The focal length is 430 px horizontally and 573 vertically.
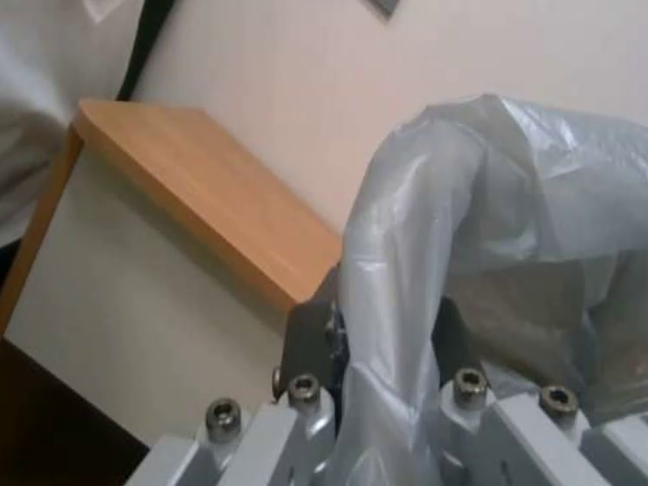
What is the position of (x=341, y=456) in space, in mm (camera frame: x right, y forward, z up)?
(4, 99, -38)

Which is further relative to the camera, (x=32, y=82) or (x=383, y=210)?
(x=32, y=82)

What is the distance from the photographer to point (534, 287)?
0.159 meters

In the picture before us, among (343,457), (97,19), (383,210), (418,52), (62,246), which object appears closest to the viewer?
(343,457)

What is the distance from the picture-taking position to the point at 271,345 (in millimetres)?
355

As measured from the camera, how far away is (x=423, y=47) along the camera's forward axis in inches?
23.90

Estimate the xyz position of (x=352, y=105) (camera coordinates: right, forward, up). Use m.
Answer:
(0.042, 0.628, 0.152)

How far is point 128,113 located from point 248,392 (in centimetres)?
21.8

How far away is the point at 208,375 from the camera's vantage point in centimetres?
36.0

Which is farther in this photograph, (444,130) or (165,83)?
(165,83)

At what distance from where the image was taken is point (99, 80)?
0.433 meters

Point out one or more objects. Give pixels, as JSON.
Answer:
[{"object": "film", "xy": [386, 362]}]

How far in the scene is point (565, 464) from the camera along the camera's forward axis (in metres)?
0.070

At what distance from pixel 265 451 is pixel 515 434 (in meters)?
0.047

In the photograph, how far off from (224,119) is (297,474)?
593 millimetres

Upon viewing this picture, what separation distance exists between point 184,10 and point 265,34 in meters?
0.116

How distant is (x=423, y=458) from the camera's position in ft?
0.322

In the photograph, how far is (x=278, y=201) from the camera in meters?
0.545
